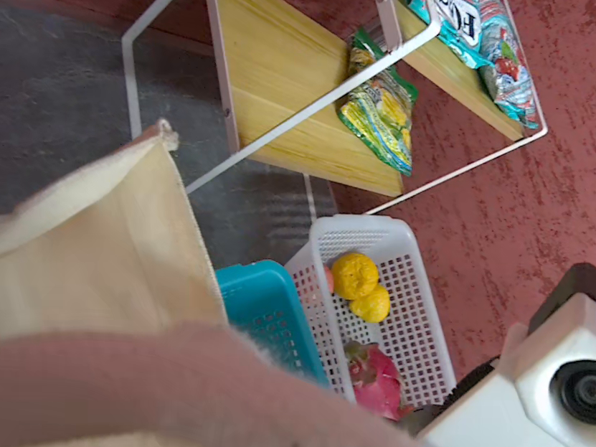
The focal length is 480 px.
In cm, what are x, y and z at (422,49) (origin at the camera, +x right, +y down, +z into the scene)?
(9.3, -11.8, 34.6)

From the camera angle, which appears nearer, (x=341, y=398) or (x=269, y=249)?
(x=341, y=398)

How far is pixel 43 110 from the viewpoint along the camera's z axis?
492 mm

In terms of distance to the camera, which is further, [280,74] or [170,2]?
[170,2]

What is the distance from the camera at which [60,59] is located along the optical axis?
0.52 meters

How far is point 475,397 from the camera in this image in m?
0.15

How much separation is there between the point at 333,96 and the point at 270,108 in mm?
122

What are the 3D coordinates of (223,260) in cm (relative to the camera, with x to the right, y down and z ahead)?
(-8.5, 4.2, 59.6)

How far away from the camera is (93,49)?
0.56 meters

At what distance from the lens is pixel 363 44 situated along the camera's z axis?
2.105 feet

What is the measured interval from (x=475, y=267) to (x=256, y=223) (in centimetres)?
34.9

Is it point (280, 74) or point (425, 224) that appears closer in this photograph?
point (280, 74)

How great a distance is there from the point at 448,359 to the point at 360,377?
0.625 ft

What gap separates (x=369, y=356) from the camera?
614mm

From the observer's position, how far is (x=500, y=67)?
1.380 ft

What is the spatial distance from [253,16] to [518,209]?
454 mm

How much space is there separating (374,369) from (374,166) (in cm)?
24.0

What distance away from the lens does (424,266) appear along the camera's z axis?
0.79 meters

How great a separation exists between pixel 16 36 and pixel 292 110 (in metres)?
0.27

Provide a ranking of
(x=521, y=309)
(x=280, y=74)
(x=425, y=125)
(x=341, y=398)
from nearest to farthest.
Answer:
(x=341, y=398) → (x=280, y=74) → (x=521, y=309) → (x=425, y=125)

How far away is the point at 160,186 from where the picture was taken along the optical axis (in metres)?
0.28

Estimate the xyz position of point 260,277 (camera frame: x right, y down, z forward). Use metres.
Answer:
(-0.034, 0.051, 0.494)

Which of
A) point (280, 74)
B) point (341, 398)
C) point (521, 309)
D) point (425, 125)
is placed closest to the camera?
point (341, 398)
